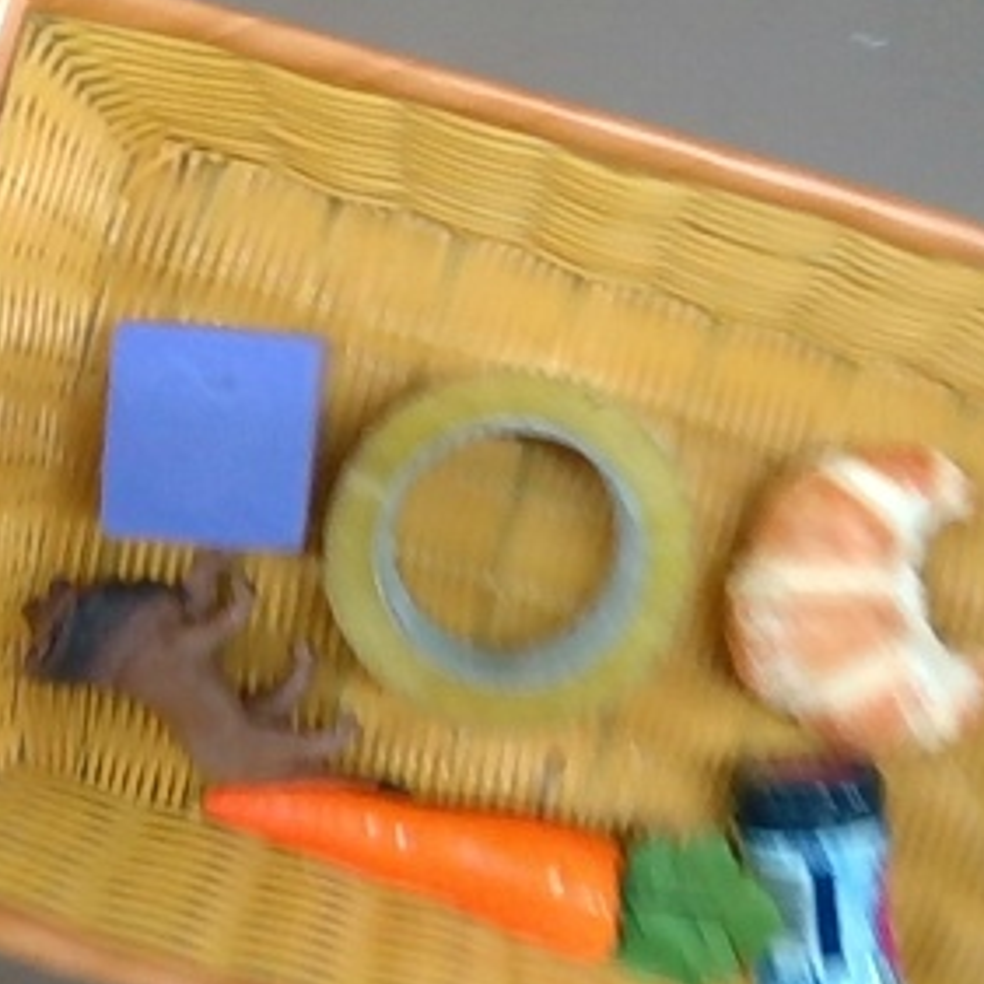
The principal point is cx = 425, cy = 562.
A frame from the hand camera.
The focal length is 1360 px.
Question: Measured from the camera, what are the coordinates of the tape along x right, y down, z forward? Please use millimetres.
Answer: (45, 38, 449)

